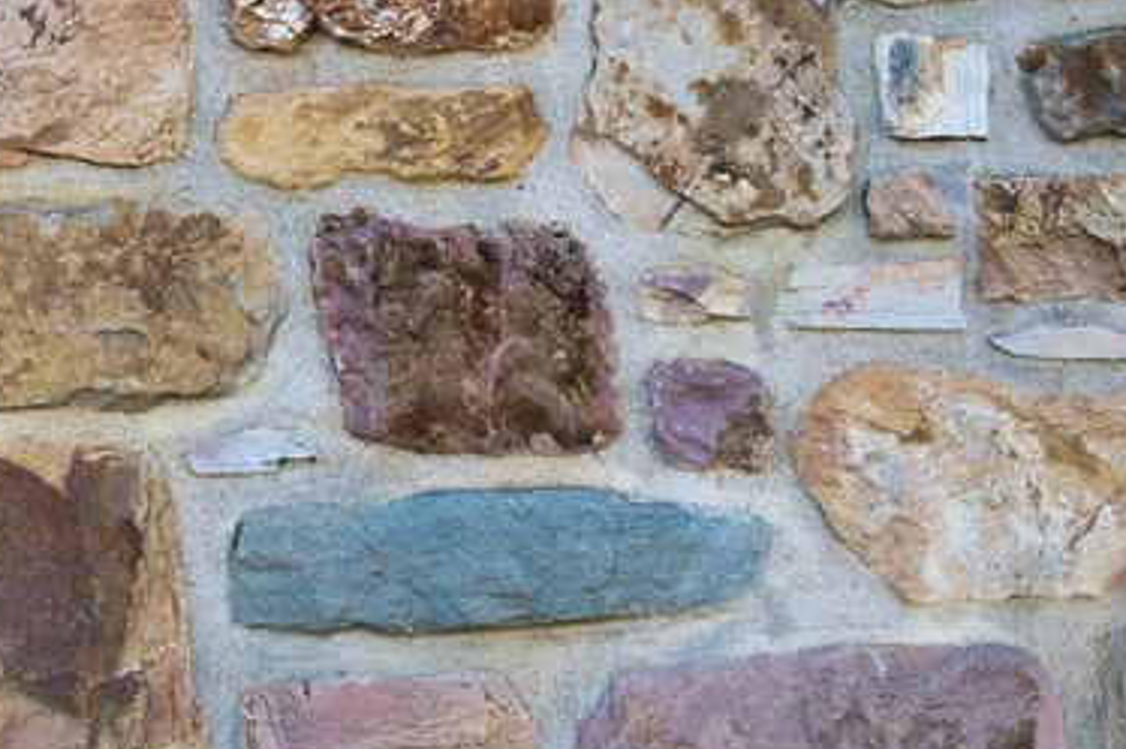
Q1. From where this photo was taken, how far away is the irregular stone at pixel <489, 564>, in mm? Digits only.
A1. 2155

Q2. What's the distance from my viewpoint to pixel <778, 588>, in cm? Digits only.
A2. 218.2

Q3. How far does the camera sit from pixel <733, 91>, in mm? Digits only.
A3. 2180

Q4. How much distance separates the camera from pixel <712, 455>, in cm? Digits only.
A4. 217.8

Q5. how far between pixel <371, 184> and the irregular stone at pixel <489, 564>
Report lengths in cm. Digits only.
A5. 31.1

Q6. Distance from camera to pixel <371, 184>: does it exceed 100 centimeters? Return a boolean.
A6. true

